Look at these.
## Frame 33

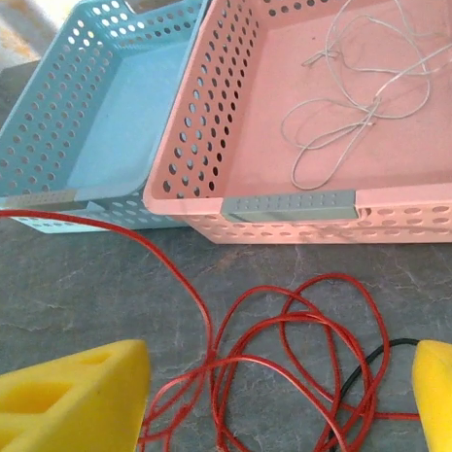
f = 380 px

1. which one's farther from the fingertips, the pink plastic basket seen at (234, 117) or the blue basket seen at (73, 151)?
the blue basket
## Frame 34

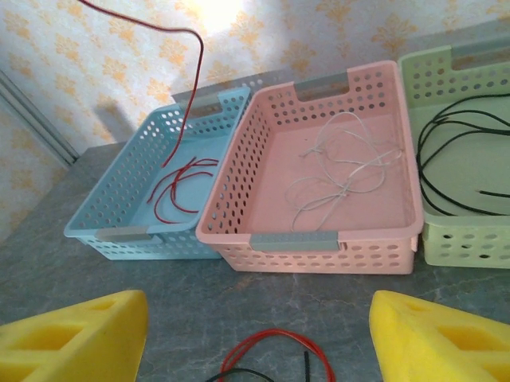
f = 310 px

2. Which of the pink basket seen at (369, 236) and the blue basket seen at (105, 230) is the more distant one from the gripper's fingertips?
the blue basket
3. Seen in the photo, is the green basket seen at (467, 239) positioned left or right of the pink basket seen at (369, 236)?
right
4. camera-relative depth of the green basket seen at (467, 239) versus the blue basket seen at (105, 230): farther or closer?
closer
